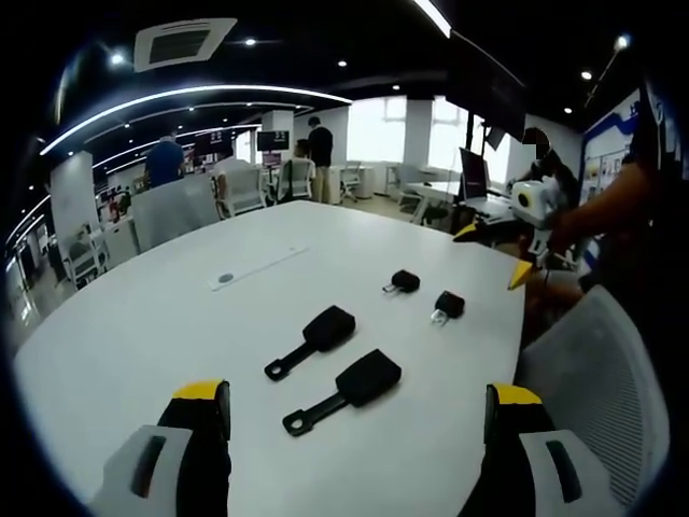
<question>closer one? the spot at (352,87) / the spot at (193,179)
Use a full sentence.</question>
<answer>When the spot at (352,87) and the spot at (193,179) are compared by distance to the camera, the closer is the spot at (193,179).</answer>
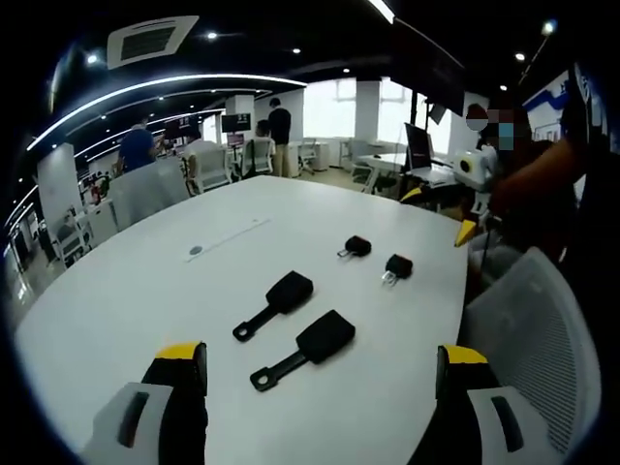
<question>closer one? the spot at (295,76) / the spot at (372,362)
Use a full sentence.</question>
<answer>When the spot at (295,76) and the spot at (372,362) are compared by distance to the camera, the closer is the spot at (372,362).</answer>
